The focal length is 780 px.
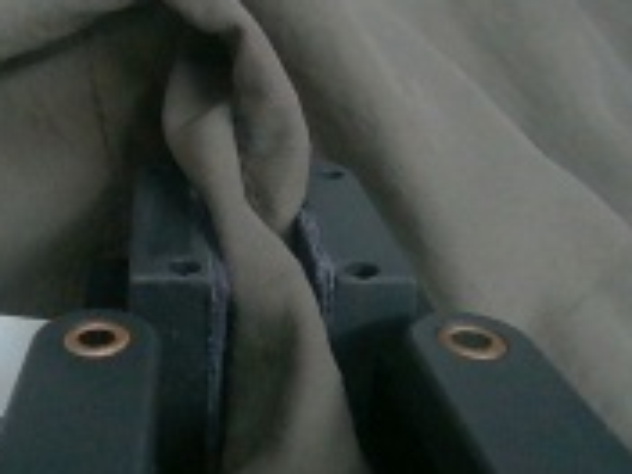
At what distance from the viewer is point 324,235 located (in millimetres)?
87

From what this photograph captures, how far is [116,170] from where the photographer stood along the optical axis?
0.100 metres

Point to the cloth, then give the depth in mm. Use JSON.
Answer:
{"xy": [195, 123], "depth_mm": 90}

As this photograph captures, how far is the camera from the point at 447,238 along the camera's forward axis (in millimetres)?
124

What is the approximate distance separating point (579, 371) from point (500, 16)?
0.084 meters

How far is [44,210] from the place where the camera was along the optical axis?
99 millimetres

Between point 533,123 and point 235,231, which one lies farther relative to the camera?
point 533,123

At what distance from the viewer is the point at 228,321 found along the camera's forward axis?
81 millimetres

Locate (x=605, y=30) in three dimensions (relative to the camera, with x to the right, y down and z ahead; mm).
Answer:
(66, -49, 195)

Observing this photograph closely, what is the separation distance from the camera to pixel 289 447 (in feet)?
0.237

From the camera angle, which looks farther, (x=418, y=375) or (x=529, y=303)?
(x=529, y=303)

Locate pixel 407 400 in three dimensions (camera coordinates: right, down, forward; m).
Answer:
(0.008, 0.014, 0.073)

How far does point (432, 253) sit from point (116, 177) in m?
0.050

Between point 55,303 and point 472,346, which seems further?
point 55,303

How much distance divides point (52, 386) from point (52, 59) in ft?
0.160

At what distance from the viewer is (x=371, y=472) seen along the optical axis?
0.251 ft

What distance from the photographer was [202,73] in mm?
93
